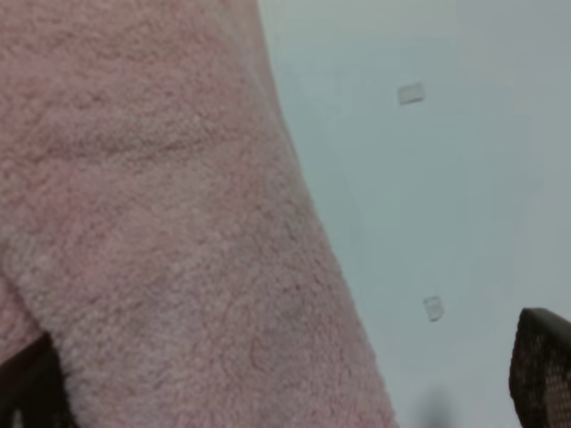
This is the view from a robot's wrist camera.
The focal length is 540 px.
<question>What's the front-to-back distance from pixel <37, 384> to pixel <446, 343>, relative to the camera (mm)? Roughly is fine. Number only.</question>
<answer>71</answer>
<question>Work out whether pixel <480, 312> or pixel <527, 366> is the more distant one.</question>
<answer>pixel <480, 312></answer>
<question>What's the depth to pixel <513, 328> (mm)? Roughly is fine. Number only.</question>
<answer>172</answer>
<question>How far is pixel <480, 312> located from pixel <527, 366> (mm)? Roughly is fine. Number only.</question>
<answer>57</answer>
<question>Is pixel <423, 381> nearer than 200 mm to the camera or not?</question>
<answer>Yes</answer>
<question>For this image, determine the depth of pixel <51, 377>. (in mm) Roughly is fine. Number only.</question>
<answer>98</answer>
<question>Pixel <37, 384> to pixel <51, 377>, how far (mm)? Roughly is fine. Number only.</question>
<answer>5</answer>
